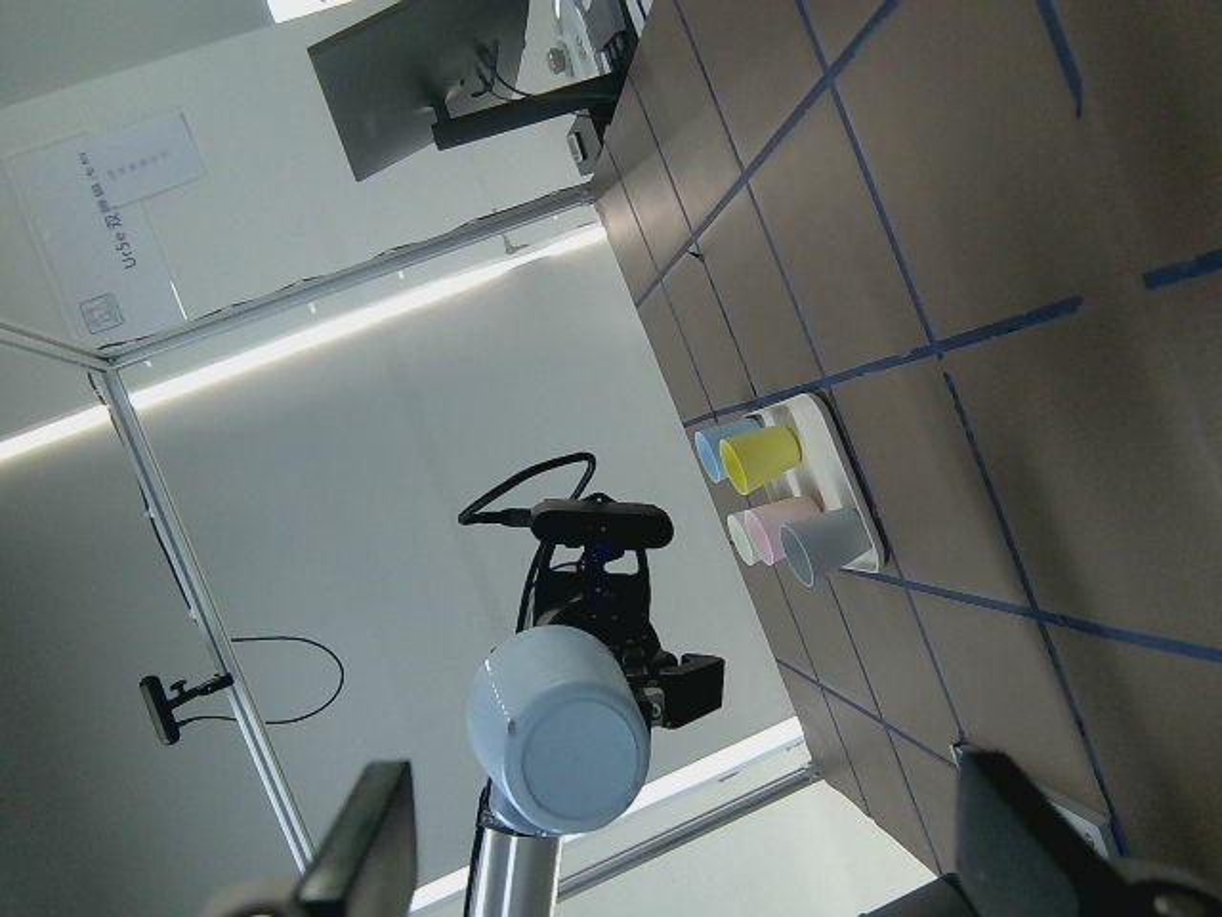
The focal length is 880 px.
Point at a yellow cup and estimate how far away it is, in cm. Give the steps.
Location: (757, 457)
Edges: (725, 471), (795, 436)
Span in the image = sqrt((795 - 725)**2 + (471 - 436)**2) = 78 px
True span ~ 10.1 cm
Distance = focal length * true span / span in the image = 880 * 10.1 / 78 = 113.9 cm
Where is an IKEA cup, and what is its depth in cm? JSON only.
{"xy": [760, 520], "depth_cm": 112.6}
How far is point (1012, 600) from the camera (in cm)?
76.9
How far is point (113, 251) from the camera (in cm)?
254.4
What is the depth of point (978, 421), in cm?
71.4
